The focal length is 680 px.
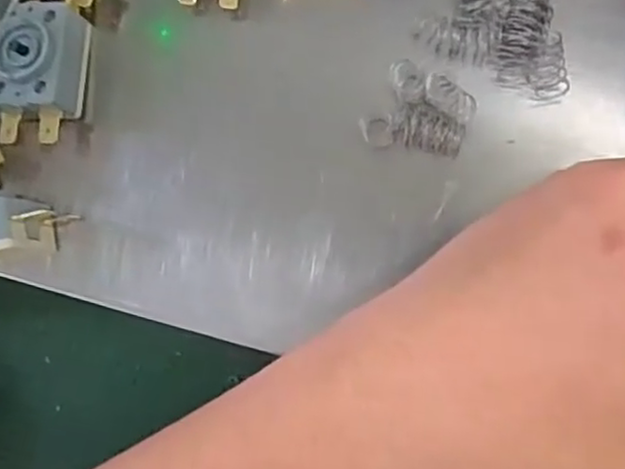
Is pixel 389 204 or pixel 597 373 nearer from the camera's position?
pixel 597 373

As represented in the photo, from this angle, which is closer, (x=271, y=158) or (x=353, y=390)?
(x=353, y=390)

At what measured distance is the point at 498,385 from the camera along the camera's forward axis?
0.148 metres

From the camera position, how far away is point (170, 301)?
227 millimetres

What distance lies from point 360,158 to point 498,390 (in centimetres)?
9.6

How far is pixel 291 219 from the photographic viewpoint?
223 mm

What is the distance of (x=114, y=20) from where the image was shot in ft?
0.840

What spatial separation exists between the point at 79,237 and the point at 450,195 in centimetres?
12.7

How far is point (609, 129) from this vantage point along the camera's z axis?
0.211m

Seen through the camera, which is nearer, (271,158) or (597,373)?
(597,373)

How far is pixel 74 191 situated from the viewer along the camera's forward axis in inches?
9.60

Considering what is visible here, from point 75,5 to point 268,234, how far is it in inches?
4.22

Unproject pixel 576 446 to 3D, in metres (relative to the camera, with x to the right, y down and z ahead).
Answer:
(0.057, 0.046, 0.147)

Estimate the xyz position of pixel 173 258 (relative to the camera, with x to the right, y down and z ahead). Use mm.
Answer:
(-46, 8, 230)

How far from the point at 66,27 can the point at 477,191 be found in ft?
0.488

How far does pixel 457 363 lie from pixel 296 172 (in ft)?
0.310

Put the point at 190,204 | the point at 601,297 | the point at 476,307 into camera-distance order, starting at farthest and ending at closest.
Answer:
the point at 190,204
the point at 476,307
the point at 601,297

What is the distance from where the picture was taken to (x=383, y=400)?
0.528ft

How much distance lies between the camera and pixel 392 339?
0.554ft

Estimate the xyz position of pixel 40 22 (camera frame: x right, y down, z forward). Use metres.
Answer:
(-0.091, -0.072, 0.229)

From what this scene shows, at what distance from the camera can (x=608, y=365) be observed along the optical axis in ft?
0.451

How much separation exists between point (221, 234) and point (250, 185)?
1.9 centimetres

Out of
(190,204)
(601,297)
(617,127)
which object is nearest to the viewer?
(601,297)
